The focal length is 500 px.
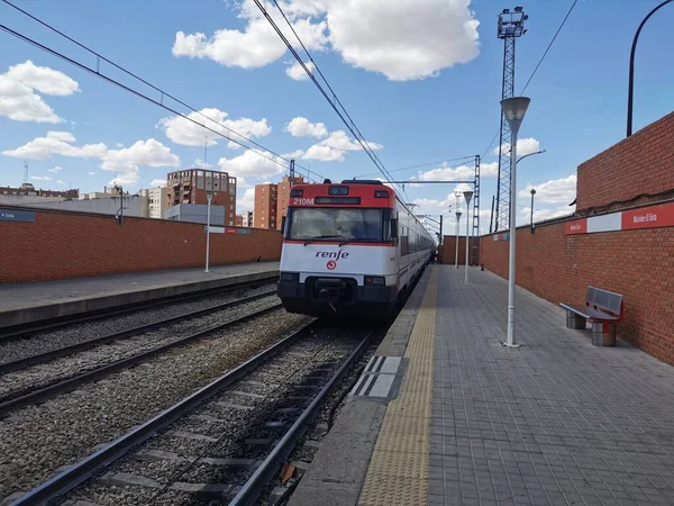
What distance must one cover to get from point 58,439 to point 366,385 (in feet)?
10.1

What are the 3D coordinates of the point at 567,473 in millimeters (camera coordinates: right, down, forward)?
(1608, 1537, 3465)

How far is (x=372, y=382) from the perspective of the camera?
18.5 ft

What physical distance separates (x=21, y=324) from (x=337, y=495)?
9.76 m

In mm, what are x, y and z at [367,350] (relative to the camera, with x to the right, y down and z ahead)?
(557, 1753, 8977)

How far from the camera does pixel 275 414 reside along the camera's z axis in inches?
217

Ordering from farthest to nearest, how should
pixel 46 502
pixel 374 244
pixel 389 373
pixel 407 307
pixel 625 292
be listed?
pixel 407 307, pixel 374 244, pixel 625 292, pixel 389 373, pixel 46 502

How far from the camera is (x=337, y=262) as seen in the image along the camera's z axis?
380 inches

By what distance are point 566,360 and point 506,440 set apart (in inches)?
127

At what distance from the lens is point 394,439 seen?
4023 millimetres

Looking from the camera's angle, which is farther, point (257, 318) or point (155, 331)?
point (257, 318)

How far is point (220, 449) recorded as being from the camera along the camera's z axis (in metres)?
4.57

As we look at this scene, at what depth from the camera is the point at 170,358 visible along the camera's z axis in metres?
7.95

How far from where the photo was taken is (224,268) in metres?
26.4

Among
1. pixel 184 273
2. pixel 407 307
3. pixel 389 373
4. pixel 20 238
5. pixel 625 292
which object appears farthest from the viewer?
pixel 184 273

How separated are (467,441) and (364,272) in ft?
18.6

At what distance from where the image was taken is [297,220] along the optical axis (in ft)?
33.2

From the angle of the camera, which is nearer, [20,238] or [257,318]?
[257,318]

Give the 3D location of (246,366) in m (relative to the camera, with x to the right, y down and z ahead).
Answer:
(-1.30, 1.62, 7.14)

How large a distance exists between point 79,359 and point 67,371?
0.78 meters

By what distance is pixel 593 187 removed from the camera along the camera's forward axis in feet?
34.4

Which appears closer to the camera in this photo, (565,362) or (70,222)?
(565,362)

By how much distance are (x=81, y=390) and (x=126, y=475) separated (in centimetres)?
263
